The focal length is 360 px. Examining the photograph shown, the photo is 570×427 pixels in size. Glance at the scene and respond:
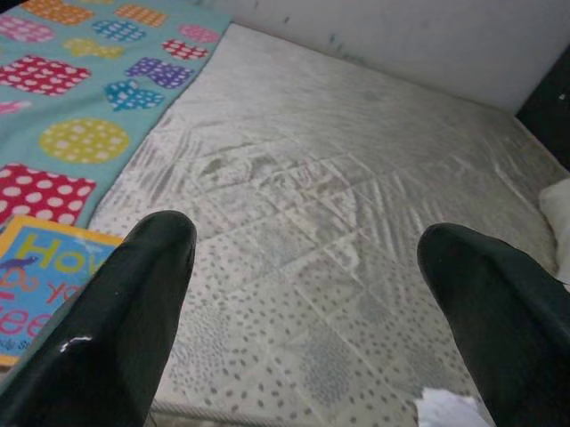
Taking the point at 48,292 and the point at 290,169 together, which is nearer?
the point at 48,292

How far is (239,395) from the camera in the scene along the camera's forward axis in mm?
409

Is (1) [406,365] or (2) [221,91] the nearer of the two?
(1) [406,365]

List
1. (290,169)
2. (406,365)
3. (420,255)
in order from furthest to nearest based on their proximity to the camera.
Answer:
1. (290,169)
2. (406,365)
3. (420,255)

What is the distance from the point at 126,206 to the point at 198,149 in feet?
0.70

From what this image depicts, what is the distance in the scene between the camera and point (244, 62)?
1.14 m

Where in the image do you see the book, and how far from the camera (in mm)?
(40, 276), 436 mm

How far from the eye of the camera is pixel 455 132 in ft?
4.09

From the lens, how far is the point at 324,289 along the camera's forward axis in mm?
557

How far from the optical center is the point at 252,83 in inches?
41.20

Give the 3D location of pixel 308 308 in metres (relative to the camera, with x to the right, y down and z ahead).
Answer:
(0.030, 0.137, 0.522)

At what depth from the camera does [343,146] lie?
0.92m

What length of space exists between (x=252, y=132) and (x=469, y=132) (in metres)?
0.86

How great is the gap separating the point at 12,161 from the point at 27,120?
0.12 meters

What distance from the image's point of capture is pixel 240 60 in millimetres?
1138

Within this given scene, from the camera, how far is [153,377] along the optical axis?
77 millimetres

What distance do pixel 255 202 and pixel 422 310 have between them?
338 millimetres

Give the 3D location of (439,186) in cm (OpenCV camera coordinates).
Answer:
(38.4, -6.9, 91.4)
